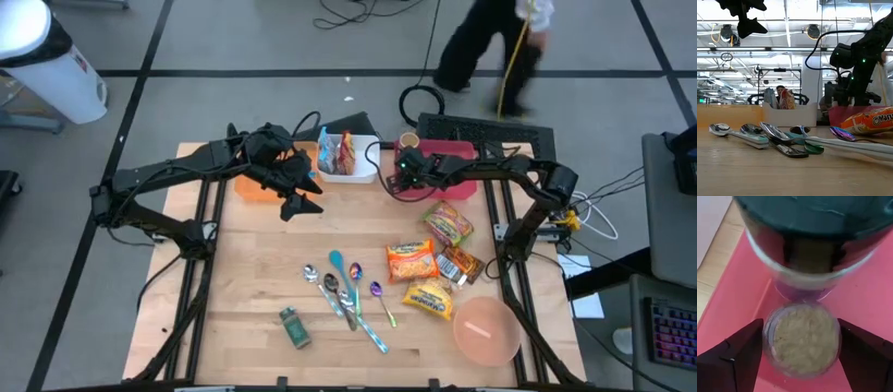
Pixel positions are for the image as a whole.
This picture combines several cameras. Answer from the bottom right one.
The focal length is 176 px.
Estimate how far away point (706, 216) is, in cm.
13.1
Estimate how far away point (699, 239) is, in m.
0.134
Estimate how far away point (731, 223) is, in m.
0.156
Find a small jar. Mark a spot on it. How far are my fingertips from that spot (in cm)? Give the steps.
Where the fingertips would meet: at (797, 325), depth ≈ 10.9 cm
Small jar: at (802, 338), depth ≈ 8.4 cm
Ahead = object depth − fingertip depth = 8.4 − 10.9 = -2.5 cm
Right of the fingertips ≈ 0.0 cm
Down from the fingertips ≈ 0.2 cm
Straight-line distance = √(ahead² + right² + down²) = √((-2.5)² + 0.0² + 0.2²) = 2.5 cm
